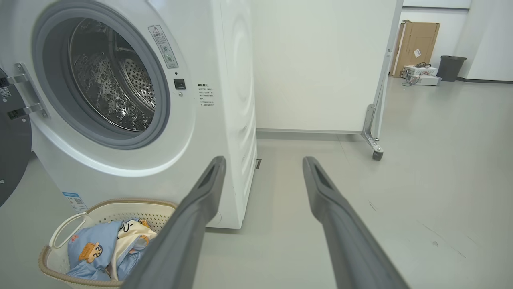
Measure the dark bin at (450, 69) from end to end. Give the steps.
Physical size ~ 27.5 cm
Endpoints: (448, 81), (454, 56)
Apparent size = sqrt((454 - 448)**2 + (81 - 56)**2) = 26 px
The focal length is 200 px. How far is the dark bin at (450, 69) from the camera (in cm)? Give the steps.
Depth = focal length * physical size / apparent size = 200 * 27.5 / 26 = 211.5 cm
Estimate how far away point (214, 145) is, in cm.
45.8
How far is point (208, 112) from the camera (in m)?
0.42
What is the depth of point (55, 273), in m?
0.38
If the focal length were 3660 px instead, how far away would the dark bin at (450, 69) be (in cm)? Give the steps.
Depth = focal length * physical size / apparent size = 3660 * 27.5 / 26 = 3871.2 cm
